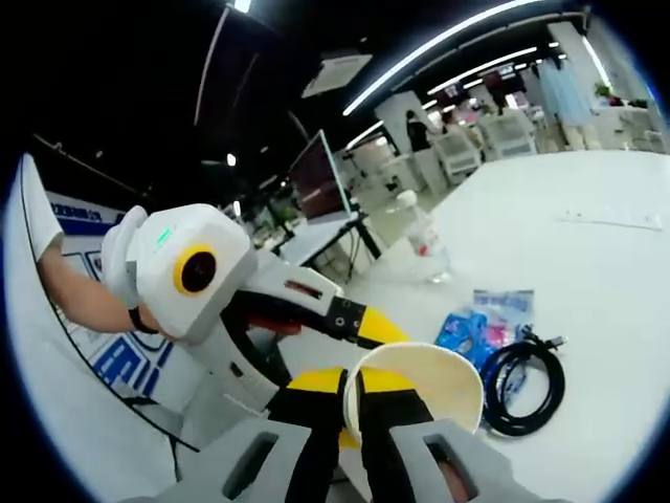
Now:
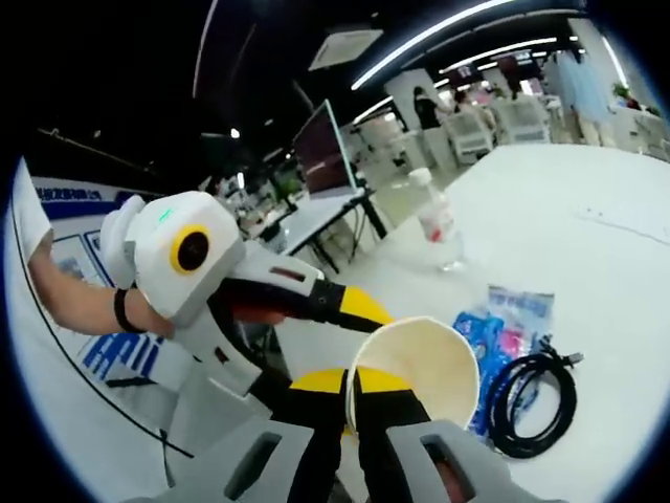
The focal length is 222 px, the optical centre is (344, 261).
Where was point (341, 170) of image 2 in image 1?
[336, 196]
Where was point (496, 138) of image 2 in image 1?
[484, 155]
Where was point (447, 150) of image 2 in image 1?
[438, 171]
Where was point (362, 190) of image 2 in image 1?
[356, 214]
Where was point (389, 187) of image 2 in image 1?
[384, 211]
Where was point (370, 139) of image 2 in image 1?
[362, 165]
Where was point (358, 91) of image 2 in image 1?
[350, 117]
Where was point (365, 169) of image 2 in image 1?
[359, 195]
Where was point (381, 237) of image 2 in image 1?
[376, 257]
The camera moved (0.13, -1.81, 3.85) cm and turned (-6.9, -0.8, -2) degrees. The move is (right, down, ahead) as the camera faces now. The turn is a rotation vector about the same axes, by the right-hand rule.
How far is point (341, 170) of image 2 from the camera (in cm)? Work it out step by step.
In image 1: (336, 196)
Lens distortion: small
Corrected for the turn = (336, 196) rotated by (6.9, 0.8, 2) degrees = (342, 166)
Parallax in y = 166 − 170 = -4 px, too small to triangulate
Depth by eye ≈ 48.8 cm
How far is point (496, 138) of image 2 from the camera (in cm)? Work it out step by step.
In image 1: (484, 155)
Lens distortion: too large to triangulate
Depth by eye ≈ 193.9 cm
